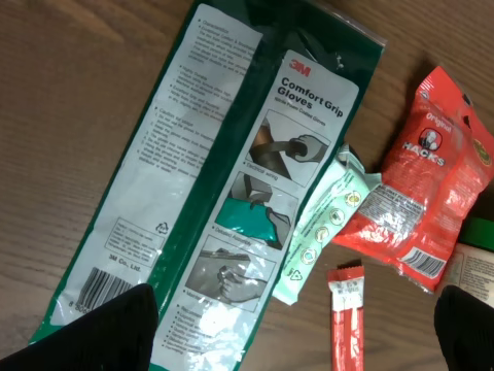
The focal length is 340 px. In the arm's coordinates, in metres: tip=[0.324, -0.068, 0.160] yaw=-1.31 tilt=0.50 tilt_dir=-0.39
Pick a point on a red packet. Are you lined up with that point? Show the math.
Red packet: pixel (345, 278)
Where the gripper would land: (228, 223)
Gap right in the image ≈ 0.102 m
Gap up in the image ≈ -0.056 m
Image right, in the arm's axes = (cos(yaw), sin(yaw)) = (cos(-1.31), sin(-1.31)) = (0.258, -0.966)
Image up, in the arm's axes = (-sin(yaw), cos(yaw)) = (0.966, 0.258)
Move = gap right · image right + gap up · image up = 0.102 · (0.258, -0.966) + (-0.056) · (0.966, 0.258) = (-0.028, -0.113) m
Target = tip + move = (0.324, -0.068) + (-0.028, -0.113) = (0.296, -0.181) m
Length of the move = √((-0.028)² + (-0.113)²) = 0.116 m
Lined up (within 0.02 m)? 0.116 ≥ 0.02, so no
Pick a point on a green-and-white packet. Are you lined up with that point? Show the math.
Green-and-white packet: pixel (345, 186)
Where the gripper would land: (228, 223)
Gap right in the image ≈ 0.089 m
Gap up in the image ≈ 0.024 m
Image right, in the arm's axes = (cos(yaw), sin(yaw)) = (cos(-1.31), sin(-1.31)) = (0.258, -0.966)
Image up, in the arm's axes = (-sin(yaw), cos(yaw)) = (0.966, 0.258)
Move = gap right · image right + gap up · image up = 0.089 · (0.258, -0.966) + 0.024 · (0.966, 0.258) = (0.046, -0.080) m
Target = tip + move = (0.324, -0.068) + (0.046, -0.080) = (0.370, -0.148) m
Length of the move = √(0.046² + (-0.080)²) = 0.092 m
Lined up (within 0.02 m)? 0.092 ≥ 0.02, so no
